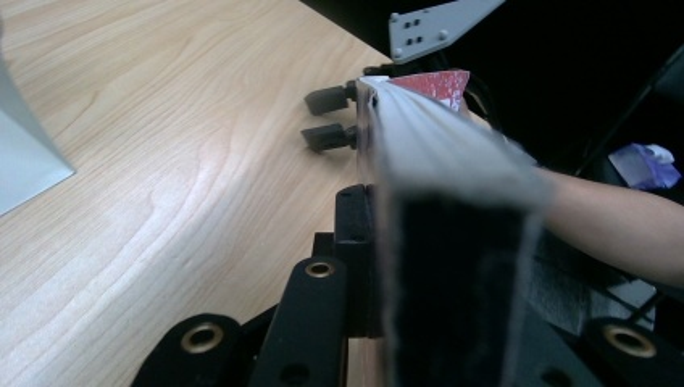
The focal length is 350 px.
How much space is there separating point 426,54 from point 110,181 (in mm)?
245

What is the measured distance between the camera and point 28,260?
0.698 ft

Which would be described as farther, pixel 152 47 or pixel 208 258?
pixel 152 47

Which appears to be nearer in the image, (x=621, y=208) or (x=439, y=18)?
(x=439, y=18)

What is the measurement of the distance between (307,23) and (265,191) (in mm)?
256

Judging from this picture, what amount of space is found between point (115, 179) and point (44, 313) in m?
0.097

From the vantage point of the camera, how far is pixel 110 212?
0.796 ft

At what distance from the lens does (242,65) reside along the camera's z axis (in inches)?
14.20

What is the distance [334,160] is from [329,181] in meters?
0.026

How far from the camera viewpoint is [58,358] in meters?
0.195

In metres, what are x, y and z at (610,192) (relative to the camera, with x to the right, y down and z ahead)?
(0.252, -0.001, 0.323)

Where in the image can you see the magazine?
[428, 137]

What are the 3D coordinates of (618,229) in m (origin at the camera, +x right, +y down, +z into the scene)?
(0.245, 0.032, 0.306)

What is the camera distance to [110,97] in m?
0.289

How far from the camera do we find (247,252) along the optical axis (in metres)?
0.262

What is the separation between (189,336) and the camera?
0.060 meters

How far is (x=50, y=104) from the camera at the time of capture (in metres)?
0.268

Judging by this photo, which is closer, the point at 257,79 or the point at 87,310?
the point at 87,310
